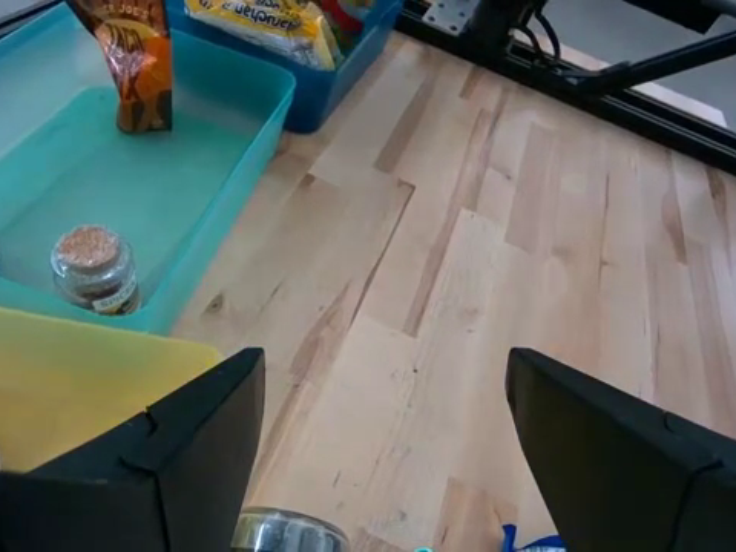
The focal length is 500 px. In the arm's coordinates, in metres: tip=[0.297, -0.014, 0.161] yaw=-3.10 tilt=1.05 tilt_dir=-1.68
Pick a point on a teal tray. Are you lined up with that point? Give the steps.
Teal tray: at (5, 124)
Going straight down, the gripper lands at: (296, 513)
Offset right in the image ≈ -0.227 m
Offset up in the image ≈ 0.266 m
Image right, in the arm's axes = (cos(yaw), sin(yaw)) = (cos(-3.10), sin(-3.10)) = (-0.999, -0.042)
Image up, in the arm's axes = (-sin(yaw), cos(yaw)) = (0.042, -0.999)
Move = offset right × image right + offset up × image up = -0.227 × (-0.999, -0.042) + 0.266 × (0.042, -0.999) = (0.238, -0.256) m
Target = tip + move = (0.297, -0.014) + (0.238, -0.256) = (0.535, -0.270) m
Length of the move = √(0.238² + (-0.256)²) = 0.350 m
Lined up (within 0.02 m)? 0.350 ≥ 0.02, so no
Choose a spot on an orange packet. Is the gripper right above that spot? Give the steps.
Orange packet: at (128, 25)
Going straight down, the gripper lands at: (296, 513)
Offset right in the image ≈ -0.143 m
Offset up in the image ≈ 0.305 m
Image right, in the arm's axes = (cos(yaw), sin(yaw)) = (cos(-3.10), sin(-3.10)) = (-0.999, -0.042)
Image up, in the arm's axes = (-sin(yaw), cos(yaw)) = (0.042, -0.999)
Move = offset right × image right + offset up × image up = -0.143 × (-0.999, -0.042) + 0.305 × (0.042, -0.999) = (0.156, -0.299) m
Target = tip + move = (0.297, -0.014) + (0.156, -0.299) = (0.453, -0.313) m
Length of the move = √(0.156² + (-0.299)²) = 0.337 m
Lined up (within 0.02 m)? 0.337 ≥ 0.02, so no
